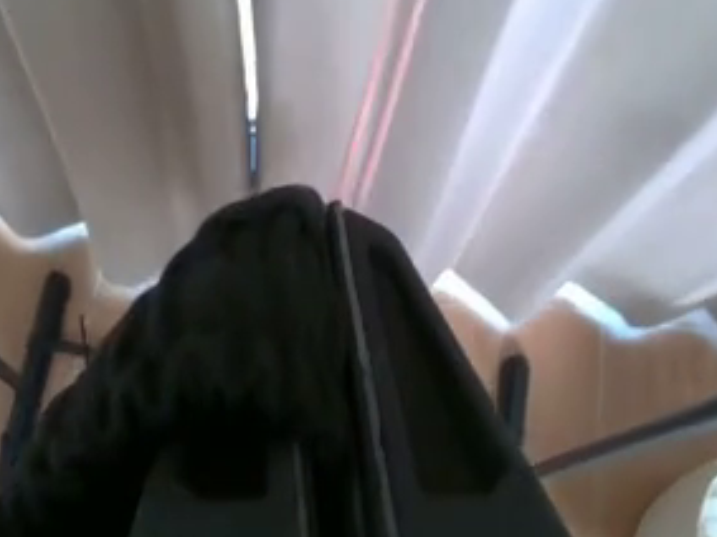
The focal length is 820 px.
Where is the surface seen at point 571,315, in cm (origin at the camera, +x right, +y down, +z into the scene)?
(34.6, 7.7, 142.6)

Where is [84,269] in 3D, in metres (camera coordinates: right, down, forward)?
(-0.462, 0.002, 1.356)

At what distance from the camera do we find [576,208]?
996 millimetres

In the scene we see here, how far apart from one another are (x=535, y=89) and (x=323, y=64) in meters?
0.223

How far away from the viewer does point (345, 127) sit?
90.6 centimetres

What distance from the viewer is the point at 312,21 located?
2.291 ft

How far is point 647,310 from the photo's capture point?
130.5 cm

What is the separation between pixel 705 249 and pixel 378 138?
0.458 metres

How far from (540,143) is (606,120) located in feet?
0.361

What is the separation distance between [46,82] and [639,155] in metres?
0.592

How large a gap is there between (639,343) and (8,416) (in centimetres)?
103.1

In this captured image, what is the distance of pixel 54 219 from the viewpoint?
1.231 meters

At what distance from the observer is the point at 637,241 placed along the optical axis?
117.7 cm

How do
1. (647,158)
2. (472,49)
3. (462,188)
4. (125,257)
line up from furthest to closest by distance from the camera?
(125,257) > (462,188) > (647,158) > (472,49)

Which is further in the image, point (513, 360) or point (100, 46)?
point (513, 360)

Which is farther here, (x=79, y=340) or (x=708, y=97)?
(x=79, y=340)

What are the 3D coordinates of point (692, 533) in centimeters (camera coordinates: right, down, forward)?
(39.2, 31.4, 103.7)

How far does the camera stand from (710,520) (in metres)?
0.994

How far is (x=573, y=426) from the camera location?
4.465ft

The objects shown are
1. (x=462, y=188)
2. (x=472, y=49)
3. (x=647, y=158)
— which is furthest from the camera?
(x=462, y=188)

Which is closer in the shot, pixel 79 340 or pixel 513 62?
pixel 513 62

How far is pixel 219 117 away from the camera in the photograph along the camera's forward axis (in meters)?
0.825

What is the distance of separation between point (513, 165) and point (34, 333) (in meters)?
0.788
